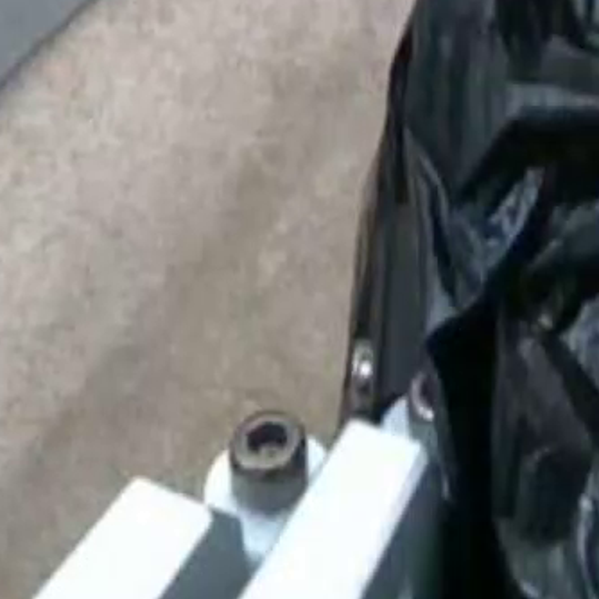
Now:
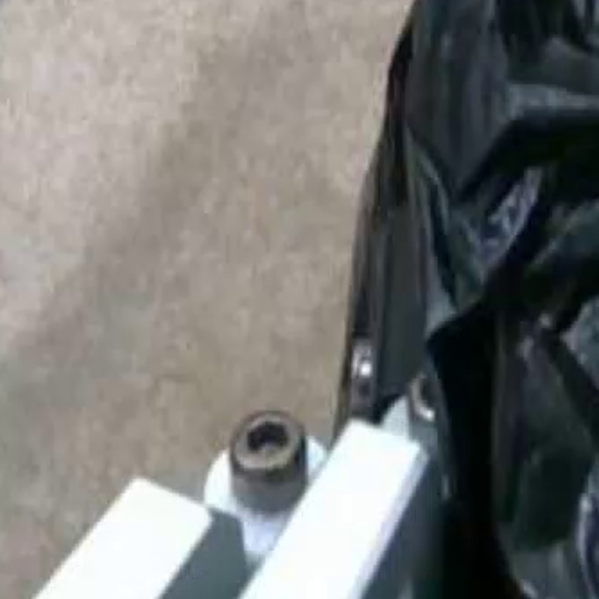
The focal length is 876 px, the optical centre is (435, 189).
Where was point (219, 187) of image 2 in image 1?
[295, 210]
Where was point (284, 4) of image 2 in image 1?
[355, 31]
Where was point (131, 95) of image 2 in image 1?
[210, 118]
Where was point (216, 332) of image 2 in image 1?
[294, 352]
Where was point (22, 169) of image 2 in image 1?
[106, 187]
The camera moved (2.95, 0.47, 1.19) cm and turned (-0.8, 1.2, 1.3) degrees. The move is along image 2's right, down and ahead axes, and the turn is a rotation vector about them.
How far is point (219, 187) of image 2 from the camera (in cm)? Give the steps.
In image 1: (295, 210)
Lens distortion: small
With the camera's turn undone = (295, 210) rotated by (0.8, -1.2, -1.3) degrees = (277, 201)
Parallax in x = 277 - 219 = 58 px
Pixels from centre = 277 - 435 = -158 px
Depth = (focal length × move right - pixels from centre × move ahead) / parallax = (876 × 2.95 - (-158) × 1.19) / 58 = (2584.2 - (-188.02)) / 58 = 2772.22 / 58 = 47.8 cm
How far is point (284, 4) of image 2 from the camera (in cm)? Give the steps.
In image 1: (355, 31)
Lens distortion: small, but non-square pixels can throw off triangulation
Estimated depth ≈ 54.9 cm
